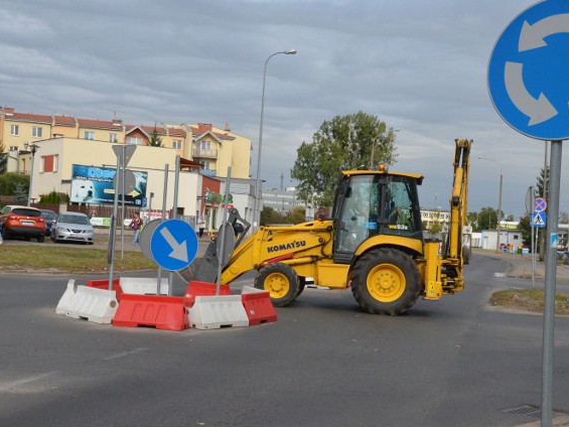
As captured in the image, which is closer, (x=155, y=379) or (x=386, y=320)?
(x=155, y=379)

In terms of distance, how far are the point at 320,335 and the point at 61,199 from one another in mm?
65135

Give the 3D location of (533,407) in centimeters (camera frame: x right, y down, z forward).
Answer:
(236, 184, 805)

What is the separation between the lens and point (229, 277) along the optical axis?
16923 mm

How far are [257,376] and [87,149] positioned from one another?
73.7m

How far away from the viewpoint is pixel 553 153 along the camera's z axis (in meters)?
4.14

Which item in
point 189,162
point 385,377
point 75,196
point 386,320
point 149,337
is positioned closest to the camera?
point 385,377

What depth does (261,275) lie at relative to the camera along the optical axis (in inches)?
635

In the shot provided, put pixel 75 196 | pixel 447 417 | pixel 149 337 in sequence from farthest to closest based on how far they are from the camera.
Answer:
pixel 75 196, pixel 149 337, pixel 447 417

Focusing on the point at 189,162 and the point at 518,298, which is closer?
the point at 518,298

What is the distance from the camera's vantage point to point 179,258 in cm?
1302

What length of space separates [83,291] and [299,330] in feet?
11.1

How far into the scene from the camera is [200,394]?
792 centimetres

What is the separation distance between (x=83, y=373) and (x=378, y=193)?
8.78 m

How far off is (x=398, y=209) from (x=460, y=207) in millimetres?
1326

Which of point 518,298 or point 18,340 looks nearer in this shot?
point 18,340

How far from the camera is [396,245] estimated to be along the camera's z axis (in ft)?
52.3

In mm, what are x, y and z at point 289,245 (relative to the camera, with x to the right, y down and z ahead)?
(98, 619, 16562)

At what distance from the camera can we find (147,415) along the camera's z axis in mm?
6977

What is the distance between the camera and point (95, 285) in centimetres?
1406

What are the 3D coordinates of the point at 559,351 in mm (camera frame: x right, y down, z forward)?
(3921, 1975, 12099)

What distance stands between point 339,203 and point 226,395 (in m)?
8.91

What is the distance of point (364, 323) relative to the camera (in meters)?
14.4
